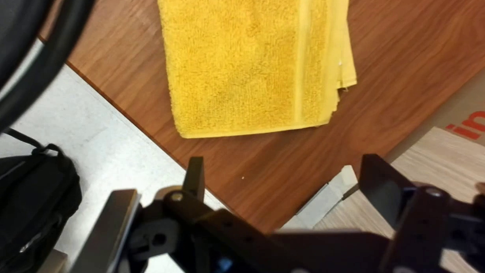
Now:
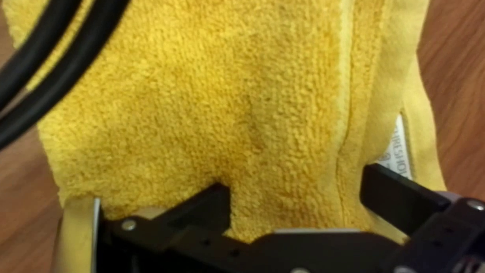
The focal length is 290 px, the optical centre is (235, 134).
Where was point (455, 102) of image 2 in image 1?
[443, 29]
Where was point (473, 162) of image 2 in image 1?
[448, 65]
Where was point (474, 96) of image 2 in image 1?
[457, 26]
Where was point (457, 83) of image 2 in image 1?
[447, 18]
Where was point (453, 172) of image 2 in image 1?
[434, 70]
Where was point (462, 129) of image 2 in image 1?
[445, 45]
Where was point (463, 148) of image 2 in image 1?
[443, 56]
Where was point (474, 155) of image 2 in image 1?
[450, 61]
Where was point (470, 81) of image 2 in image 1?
[456, 17]
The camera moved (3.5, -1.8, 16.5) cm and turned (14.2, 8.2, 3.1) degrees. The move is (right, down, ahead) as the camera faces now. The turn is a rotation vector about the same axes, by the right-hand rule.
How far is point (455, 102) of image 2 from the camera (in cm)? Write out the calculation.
Match in image 1: (443, 29)
Lens distortion: small
Corrected for the turn = (443, 29) rotated by (-14.2, -8.2, -3.1) degrees = (373, 102)
Disparity in x = 373 − 455 = -82 px
Pixels from centre = 373 − 235 = 138 px
Depth = (focal length × move right − pixels from centre × move ahead) ÷ disparity = (290 × 3.5 − 138 × 16.5) ÷ (-82) = (1015 − 2277) ÷ (-82) = -1262 ÷ (-82) = 15.4 cm
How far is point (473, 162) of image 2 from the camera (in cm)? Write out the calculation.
Match in image 1: (448, 65)
Lens distortion: small
Corrected for the turn = (448, 65) rotated by (-14.2, -8.2, -3.1) degrees = (383, 132)
Disparity in x = 383 − 473 = -90 px
Pixels from centre = 383 − 235 = 148 px
Depth = (focal length × move right − pixels from centre × move ahead) ÷ disparity = (290 × 3.5 − 148 × 16.5) ÷ (-90) = (1015 − 2442) ÷ (-90) = -1427 ÷ (-90) = 15.9 cm
